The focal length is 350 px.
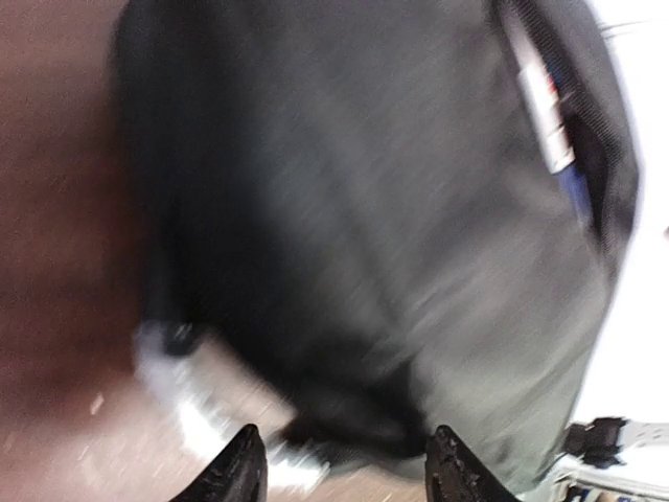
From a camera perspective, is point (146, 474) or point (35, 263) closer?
point (35, 263)

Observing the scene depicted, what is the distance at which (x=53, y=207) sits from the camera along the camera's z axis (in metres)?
0.089

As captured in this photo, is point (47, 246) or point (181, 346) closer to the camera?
point (47, 246)

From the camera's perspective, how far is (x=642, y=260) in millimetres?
525

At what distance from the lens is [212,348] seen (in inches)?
5.08

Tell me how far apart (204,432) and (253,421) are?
2.3cm

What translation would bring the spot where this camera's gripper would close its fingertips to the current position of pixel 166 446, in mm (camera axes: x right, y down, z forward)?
(-71, 20, 21)

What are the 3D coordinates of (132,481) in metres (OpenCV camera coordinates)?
(-0.083, 0.086, 0.102)

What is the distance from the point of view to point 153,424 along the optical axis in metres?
0.111

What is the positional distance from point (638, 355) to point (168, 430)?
0.827m

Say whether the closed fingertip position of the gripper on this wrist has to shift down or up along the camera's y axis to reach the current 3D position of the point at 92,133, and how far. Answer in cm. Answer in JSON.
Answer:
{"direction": "up", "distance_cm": 9.8}

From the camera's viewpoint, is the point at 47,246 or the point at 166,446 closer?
the point at 47,246

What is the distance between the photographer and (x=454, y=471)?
0.231ft

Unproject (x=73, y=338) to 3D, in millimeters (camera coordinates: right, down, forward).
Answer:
(-92, 26, 94)

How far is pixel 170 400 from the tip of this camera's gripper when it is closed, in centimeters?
7.1

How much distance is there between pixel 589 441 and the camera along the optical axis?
1.426ft

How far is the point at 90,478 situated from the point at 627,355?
0.855 meters

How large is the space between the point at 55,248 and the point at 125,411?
0.063 m

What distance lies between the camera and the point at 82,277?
0.317 feet

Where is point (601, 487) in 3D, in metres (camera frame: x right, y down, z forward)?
(0.627, 0.549, 0.571)

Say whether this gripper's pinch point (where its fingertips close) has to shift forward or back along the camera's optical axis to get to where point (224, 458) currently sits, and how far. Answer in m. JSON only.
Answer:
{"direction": "back", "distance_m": 0.022}

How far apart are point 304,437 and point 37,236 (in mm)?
145

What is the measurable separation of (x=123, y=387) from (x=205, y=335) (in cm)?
3.8

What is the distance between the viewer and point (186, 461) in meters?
0.119

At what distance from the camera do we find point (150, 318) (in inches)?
4.38
